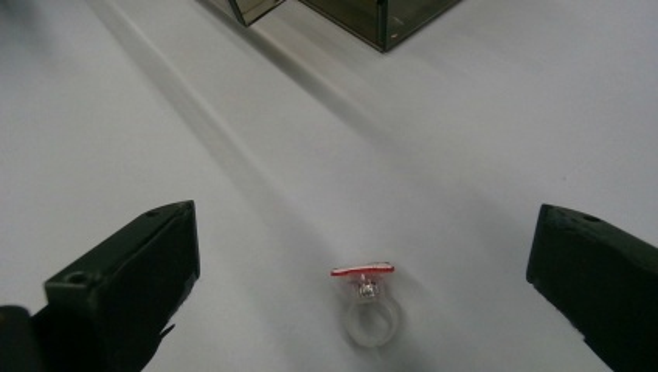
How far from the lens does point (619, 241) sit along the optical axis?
0.219ft

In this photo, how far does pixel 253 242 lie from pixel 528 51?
0.631ft

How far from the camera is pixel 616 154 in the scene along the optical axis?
0.522 feet

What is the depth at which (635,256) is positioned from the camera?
6.2 cm

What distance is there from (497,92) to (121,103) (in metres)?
0.234

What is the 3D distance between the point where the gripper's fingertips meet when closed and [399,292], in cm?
5.2

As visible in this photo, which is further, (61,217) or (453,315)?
(61,217)

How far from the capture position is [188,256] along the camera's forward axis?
0.245 feet

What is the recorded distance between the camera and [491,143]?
0.171m

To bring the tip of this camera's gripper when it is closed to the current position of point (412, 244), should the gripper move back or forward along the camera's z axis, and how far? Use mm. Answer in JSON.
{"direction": "forward", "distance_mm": 38}

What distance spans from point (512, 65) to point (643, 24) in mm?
84

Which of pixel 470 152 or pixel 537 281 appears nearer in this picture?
pixel 537 281

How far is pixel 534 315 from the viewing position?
130mm

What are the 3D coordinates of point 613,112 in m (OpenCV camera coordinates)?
(0.145, -0.037, 0.171)

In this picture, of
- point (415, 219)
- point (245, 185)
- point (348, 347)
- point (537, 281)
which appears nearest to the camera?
point (537, 281)

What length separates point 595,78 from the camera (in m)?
0.183

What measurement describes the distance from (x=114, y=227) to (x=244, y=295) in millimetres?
84

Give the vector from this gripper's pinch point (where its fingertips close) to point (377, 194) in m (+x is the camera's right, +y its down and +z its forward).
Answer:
(0.015, -0.002, 0.053)

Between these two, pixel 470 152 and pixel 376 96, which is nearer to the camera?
pixel 470 152

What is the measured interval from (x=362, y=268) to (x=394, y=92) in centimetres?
11.3

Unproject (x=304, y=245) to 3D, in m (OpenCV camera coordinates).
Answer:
(-0.011, 0.028, 0.157)

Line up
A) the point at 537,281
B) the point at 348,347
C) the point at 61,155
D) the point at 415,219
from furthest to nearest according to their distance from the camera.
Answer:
the point at 61,155, the point at 415,219, the point at 348,347, the point at 537,281

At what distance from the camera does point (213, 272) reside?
0.157m

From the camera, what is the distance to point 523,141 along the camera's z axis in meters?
0.169

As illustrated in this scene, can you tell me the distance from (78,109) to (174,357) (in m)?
0.183

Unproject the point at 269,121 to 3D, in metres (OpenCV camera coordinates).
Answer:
(-0.035, -0.038, 0.198)

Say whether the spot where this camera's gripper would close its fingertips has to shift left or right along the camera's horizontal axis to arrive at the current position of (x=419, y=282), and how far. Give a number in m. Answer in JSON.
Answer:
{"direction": "right", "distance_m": 0.030}
